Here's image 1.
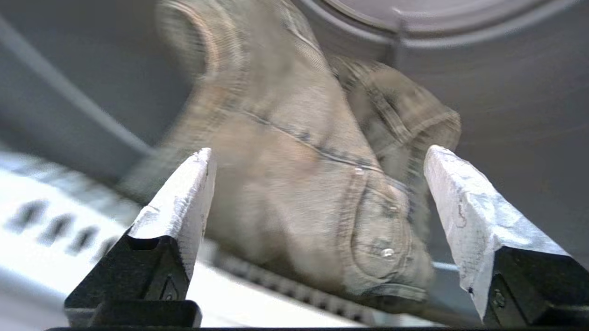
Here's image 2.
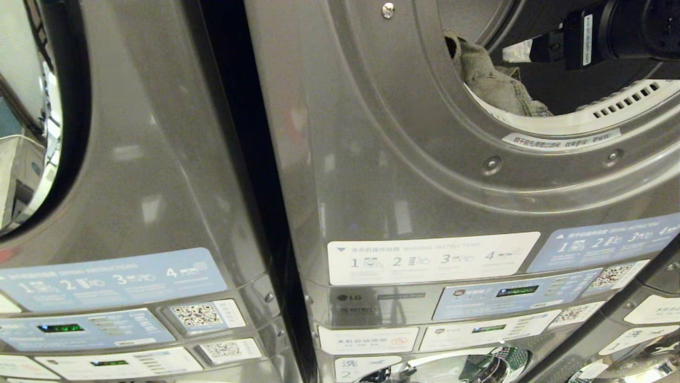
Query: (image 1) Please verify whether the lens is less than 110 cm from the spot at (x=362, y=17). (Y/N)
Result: Y.
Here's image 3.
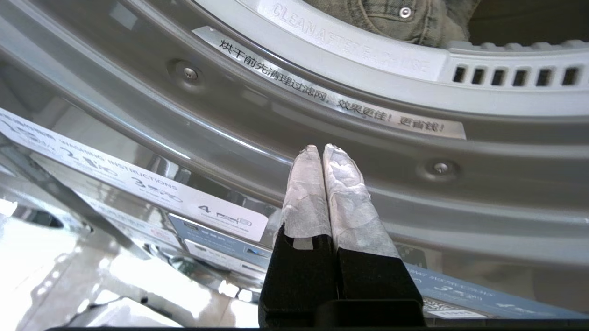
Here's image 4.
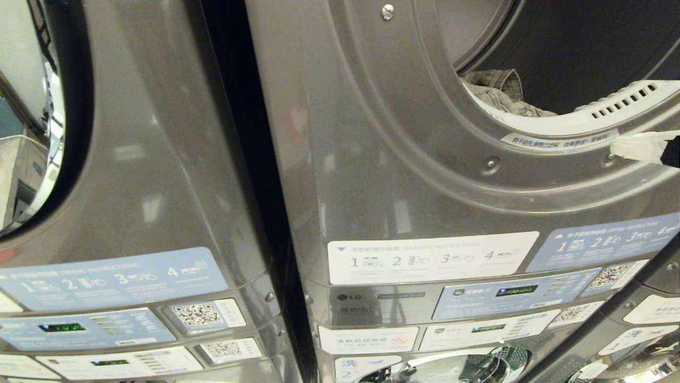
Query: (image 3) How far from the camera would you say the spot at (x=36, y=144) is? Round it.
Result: 26 cm.
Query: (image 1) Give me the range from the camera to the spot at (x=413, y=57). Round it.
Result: 60 cm.
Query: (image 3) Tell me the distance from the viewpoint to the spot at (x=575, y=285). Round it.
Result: 21 cm.
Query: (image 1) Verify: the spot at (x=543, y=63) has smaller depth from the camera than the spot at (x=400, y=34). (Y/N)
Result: Y.
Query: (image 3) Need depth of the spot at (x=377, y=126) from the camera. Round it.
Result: 17 cm.
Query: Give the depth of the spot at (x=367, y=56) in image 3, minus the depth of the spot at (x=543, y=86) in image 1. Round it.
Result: -33 cm.
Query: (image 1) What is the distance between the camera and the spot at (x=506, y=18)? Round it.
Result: 53 cm.
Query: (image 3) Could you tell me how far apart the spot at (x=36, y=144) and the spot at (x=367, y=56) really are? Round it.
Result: 28 cm.
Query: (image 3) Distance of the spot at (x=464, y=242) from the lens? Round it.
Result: 21 cm.
